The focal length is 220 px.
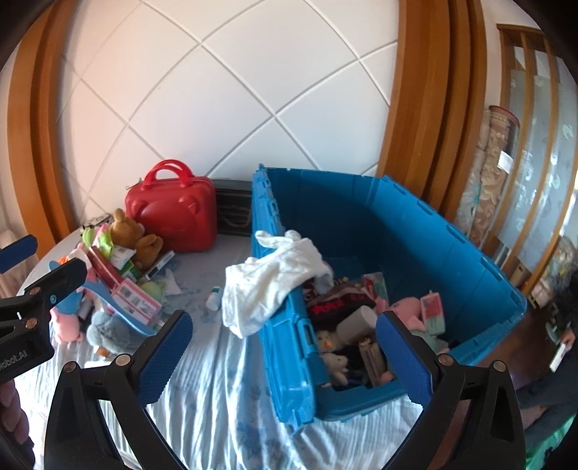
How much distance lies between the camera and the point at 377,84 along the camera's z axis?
642 mm

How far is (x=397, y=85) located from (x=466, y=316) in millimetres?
762

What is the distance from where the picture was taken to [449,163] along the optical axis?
69.3 centimetres

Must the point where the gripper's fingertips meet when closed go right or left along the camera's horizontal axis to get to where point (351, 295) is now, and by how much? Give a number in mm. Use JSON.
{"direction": "right", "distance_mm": 136}

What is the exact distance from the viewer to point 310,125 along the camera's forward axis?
2.380 feet

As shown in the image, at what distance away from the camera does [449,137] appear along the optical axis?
631mm

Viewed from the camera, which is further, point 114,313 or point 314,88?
point 314,88

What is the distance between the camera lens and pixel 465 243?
13.09 inches

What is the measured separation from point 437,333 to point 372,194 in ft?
1.47

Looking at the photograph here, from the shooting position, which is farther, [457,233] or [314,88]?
[314,88]

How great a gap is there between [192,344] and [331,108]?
2.787 feet

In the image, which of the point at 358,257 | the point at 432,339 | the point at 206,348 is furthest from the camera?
the point at 358,257

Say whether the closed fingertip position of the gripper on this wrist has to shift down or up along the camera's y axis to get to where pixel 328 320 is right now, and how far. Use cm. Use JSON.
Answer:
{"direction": "down", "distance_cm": 11.1}

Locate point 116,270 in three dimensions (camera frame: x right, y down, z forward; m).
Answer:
(-0.402, 0.064, 0.409)

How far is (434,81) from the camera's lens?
509mm

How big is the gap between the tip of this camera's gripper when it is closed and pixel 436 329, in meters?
0.35

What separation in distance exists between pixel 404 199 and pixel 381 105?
46.8 centimetres

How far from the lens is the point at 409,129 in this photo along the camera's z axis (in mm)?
654

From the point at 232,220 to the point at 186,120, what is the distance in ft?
1.35

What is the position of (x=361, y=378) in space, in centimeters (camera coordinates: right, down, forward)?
(13.5, 24.3, 32.8)

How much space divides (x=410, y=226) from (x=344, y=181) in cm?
22.6

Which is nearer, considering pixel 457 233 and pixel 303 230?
pixel 457 233

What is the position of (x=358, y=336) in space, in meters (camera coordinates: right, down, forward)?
(0.130, 0.167, 0.357)

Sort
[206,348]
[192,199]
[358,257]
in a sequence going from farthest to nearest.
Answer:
1. [358,257]
2. [192,199]
3. [206,348]

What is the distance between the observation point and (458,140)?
2.086 ft

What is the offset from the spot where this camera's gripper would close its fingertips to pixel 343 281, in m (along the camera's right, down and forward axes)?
(0.156, 0.068, 0.454)

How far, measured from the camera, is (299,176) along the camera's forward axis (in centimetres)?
57.1
